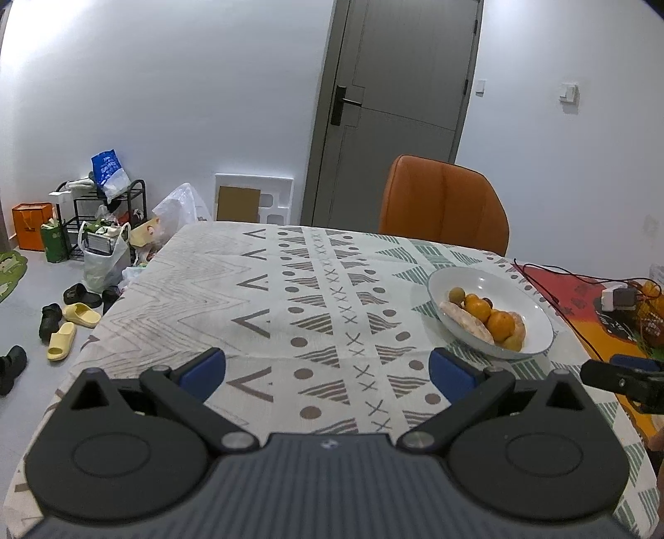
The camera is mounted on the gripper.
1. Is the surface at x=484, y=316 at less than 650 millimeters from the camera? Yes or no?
yes
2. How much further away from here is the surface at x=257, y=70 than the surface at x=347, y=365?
1068 millimeters
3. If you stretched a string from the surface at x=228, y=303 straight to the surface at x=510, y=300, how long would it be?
427 millimeters
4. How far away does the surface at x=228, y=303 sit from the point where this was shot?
360 millimeters
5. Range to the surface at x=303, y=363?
304 millimeters
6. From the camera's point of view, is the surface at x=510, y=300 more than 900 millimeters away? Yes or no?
no
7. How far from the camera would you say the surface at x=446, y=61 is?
1415 millimeters
